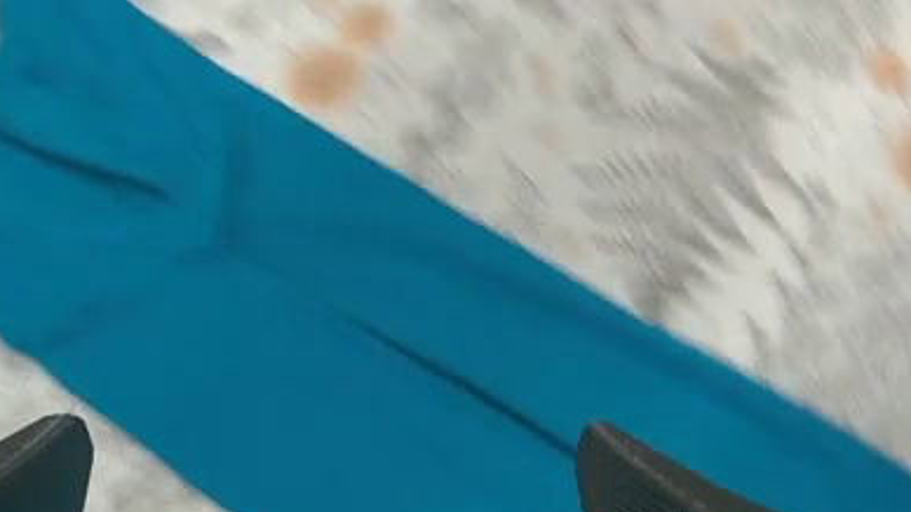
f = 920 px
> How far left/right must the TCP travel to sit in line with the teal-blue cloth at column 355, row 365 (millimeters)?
right by 11 mm
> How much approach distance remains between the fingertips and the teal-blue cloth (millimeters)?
192 mm
